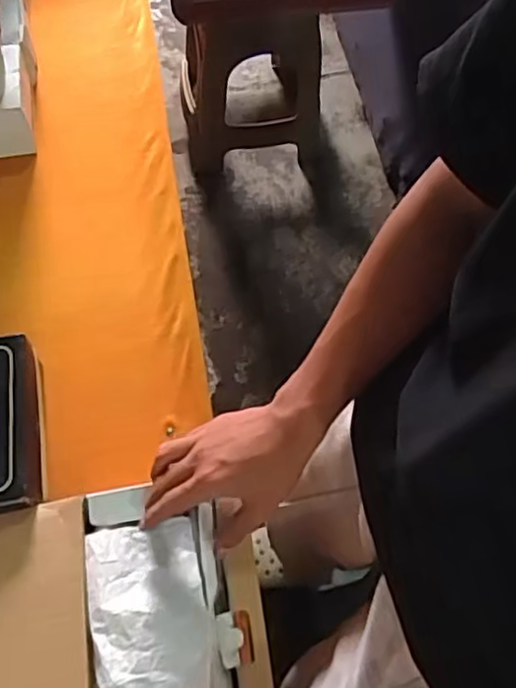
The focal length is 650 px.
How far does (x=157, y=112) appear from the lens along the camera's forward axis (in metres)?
0.87

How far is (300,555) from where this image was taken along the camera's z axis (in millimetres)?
1276

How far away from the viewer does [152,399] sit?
76.8 centimetres

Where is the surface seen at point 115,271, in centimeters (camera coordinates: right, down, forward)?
(-18.1, -9.8, 82.2)

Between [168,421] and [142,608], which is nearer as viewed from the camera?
[142,608]

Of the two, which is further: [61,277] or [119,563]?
[61,277]

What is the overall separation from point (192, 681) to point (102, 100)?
2.461ft

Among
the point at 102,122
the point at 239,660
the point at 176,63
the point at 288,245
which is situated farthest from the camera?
the point at 176,63

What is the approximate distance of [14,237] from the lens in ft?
2.74

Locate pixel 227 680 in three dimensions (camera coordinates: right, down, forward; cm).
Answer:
(-2.5, 26.6, 59.0)

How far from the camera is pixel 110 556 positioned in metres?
0.62

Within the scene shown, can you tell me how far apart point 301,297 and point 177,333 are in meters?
0.80

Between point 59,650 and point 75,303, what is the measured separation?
1.207ft

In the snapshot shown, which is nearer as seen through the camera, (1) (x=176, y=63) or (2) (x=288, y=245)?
(2) (x=288, y=245)

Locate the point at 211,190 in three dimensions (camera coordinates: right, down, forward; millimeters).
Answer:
(-126, -430, 1713)

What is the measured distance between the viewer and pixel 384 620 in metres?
0.58

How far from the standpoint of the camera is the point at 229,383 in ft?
4.87

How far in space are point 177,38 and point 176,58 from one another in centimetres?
7.1

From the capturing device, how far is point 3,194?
858 millimetres

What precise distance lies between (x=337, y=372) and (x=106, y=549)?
0.877ft

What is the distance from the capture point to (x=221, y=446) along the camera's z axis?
22.68 inches

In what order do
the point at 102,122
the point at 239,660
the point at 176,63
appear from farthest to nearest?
the point at 176,63 → the point at 102,122 → the point at 239,660

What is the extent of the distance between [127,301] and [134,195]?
15.9cm
